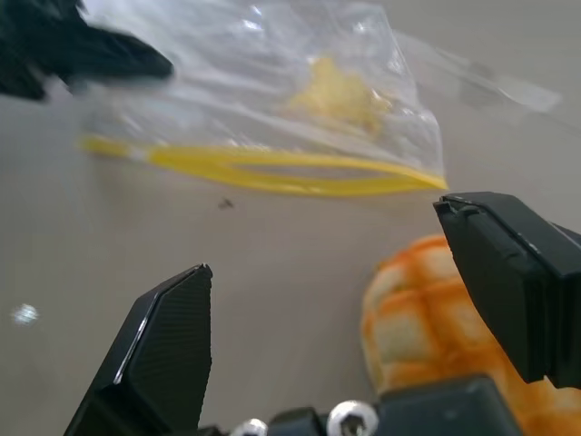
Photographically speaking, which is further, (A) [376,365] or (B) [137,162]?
(B) [137,162]

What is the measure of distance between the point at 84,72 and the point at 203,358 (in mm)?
207

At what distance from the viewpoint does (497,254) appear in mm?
68

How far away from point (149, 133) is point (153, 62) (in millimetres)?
51

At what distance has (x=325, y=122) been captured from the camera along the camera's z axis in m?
0.250

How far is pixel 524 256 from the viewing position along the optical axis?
0.064 metres

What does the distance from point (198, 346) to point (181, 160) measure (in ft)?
0.489

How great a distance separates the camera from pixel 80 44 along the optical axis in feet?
0.694

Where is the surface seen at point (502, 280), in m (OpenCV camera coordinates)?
(0.042, 0.012, 0.068)

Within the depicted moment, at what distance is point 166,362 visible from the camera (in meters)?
0.074

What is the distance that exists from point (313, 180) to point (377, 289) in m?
0.094

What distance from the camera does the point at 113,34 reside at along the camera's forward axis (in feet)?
0.724

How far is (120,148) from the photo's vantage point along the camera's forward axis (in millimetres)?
213

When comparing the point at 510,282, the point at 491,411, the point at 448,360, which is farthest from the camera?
the point at 448,360

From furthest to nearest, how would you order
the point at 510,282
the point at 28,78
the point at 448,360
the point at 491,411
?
the point at 28,78 > the point at 448,360 > the point at 510,282 > the point at 491,411

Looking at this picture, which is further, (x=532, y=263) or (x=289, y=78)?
(x=289, y=78)

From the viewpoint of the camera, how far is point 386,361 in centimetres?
13.1

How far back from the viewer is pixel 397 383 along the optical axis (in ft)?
0.411

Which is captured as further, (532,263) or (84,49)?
(84,49)

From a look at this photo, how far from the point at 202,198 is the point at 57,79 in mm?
131

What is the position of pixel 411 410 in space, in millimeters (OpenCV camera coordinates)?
(17, 26, 48)

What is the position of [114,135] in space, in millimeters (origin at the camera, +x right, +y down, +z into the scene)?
(-104, -50, 217)

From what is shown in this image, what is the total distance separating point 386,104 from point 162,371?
250 mm
